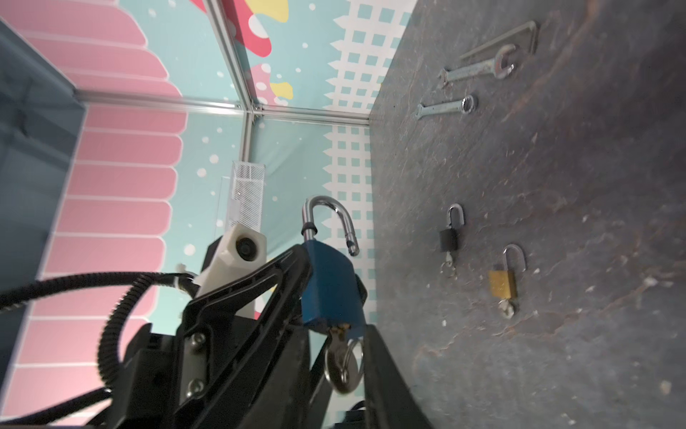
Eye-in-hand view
If I'm looking through this camera, how far away is the point at x=103, y=255?
[A] 68.8 cm
[B] 117.1 cm
[C] 199.1 cm
[A]
depth from camera for the brass padlock seen at x=502, y=284
[A] 24.1 cm
[B] 3.5 cm
[C] 12.7 cm
[D] 6.7 cm
[A]
What's the depth of the large wrench seen at x=479, y=69 in this frame?
[A] 13.8 cm
[B] 28.7 cm
[C] 6.6 cm
[D] 3.2 cm
[B]
The bent hex key seen at x=497, y=40 is how far from the camera?
[A] 26.4 cm
[B] 16.5 cm
[C] 42.3 cm
[A]
Distance from camera to the point at x=281, y=185 minus distance to the small wrench seen at x=445, y=105: what is it?
[A] 45.4 cm
[B] 206.8 cm
[C] 75.2 cm
[D] 124.7 cm
[A]
How far away from the viewer does the black padlock seen at x=449, y=240 sit?
[A] 33.1 cm
[B] 16.9 cm
[C] 8.7 cm
[A]
Report the depth value at the point at x=373, y=169.
[A] 47.0 cm
[B] 74.1 cm
[C] 183.6 cm
[D] 116.6 cm
[B]
